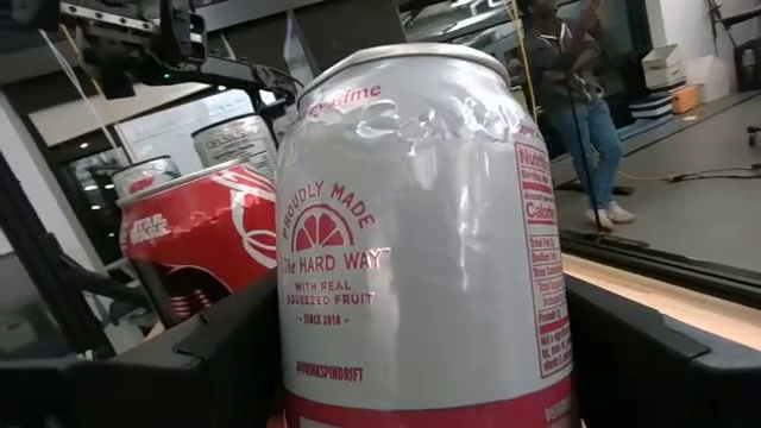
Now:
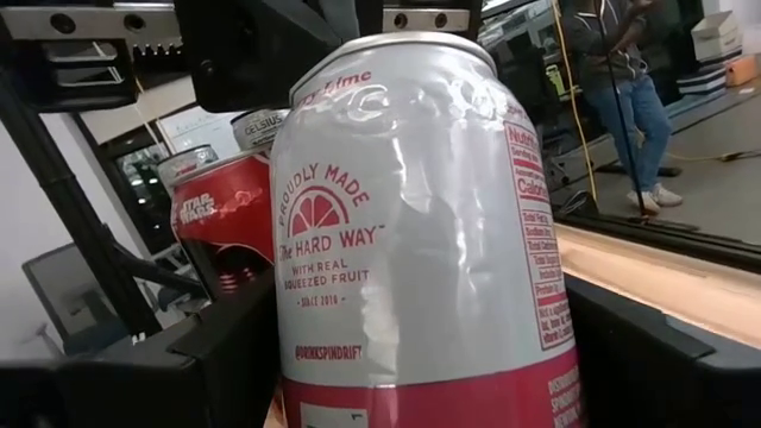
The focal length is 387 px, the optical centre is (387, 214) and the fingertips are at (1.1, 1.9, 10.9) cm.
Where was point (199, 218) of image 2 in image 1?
[150, 238]
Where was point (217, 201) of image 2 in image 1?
[170, 222]
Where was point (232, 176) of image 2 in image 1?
[188, 196]
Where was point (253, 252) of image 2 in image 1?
[208, 275]
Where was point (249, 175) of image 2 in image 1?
[206, 195]
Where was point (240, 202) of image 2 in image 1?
[195, 223]
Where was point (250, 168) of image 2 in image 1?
[208, 188]
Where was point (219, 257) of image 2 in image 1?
[171, 278]
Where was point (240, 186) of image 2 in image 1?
[197, 206]
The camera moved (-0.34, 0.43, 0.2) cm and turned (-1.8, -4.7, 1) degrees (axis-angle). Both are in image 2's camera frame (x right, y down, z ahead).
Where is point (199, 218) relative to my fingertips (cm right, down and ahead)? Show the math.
In image 1: (150, 238)
Lens distortion: small
Corrected for the turn = (150, 238) rotated by (1.8, 4.7, -1) degrees = (192, 229)
Disparity in y = 229 − 218 = 11 px
Pixels from centre = 229 − 214 = 15 px
Depth = (focal length × move down − pixels from centre × move ahead) / disparity = (387 × 0.43 − 15 × 0.2) / 11 = (166.41 − 3) / 11 = 163.41 / 11 = 14.9 cm
Right of the camera = (x − centre x) × depth / focal length = (199 − 387) × 14.9 / 387 = -7.2 cm
Down from the camera = (y − centre y) × depth / focal length = (218 − 214) × 14.9 / 387 = 0.2 cm
Offset = (right, down, depth) − fingertips = (-7.2, 0.2, 14.9) − (1.1, 1.9, 10.9) = (-8.3, -1.7, 4.0) cm
If I closed now, would that point be between the fingertips? no
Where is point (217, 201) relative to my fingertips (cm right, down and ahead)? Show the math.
In image 1: (170, 222)
Lens distortion: small, but the point shifts too little to triangulate reliably
Estimated depth ≈ 14.0 cm
Right of the camera = (x − centre x) × depth / focal length = (217 − 387) × 14.0 / 387 = -6.1 cm
Down from the camera = (y − centre y) × depth / focal length = (201 − 214) × 14.0 / 387 = -0.5 cm
Offset = (right, down, depth) − fingertips = (-6.1, -0.5, 14.0) − (1.1, 1.9, 10.9) = (-7.2, -2.4, 3.1) cm
If I closed now, would that point be between the fingertips? no
